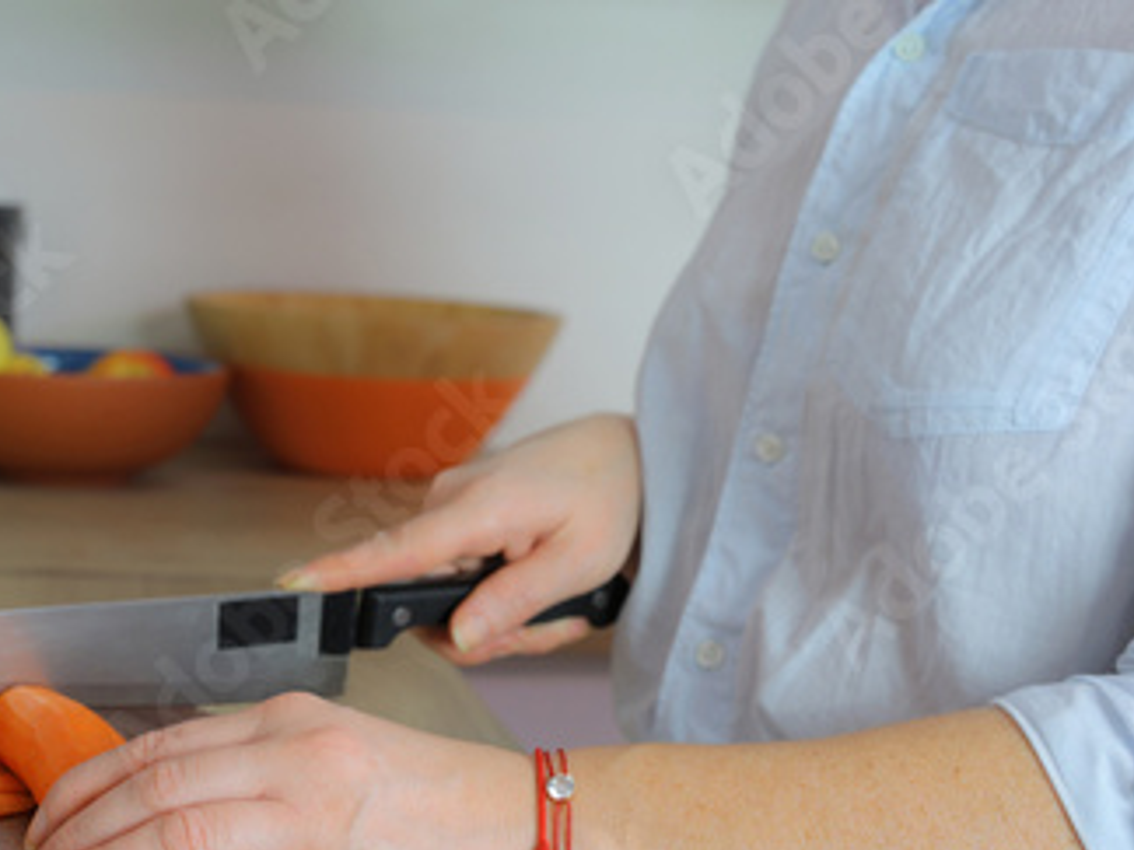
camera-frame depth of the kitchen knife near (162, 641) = 105 cm
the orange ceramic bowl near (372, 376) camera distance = 164 cm
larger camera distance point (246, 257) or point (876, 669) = point (246, 257)
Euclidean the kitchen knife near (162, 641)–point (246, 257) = 76 cm
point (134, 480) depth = 165 cm
